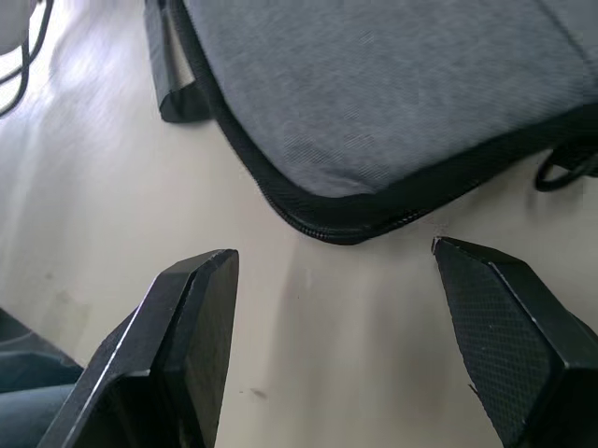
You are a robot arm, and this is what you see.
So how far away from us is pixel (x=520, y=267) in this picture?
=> 7.4 centimeters.
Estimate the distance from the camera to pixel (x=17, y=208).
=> 28.4 centimeters.
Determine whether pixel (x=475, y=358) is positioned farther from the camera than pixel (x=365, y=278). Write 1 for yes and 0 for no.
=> 0
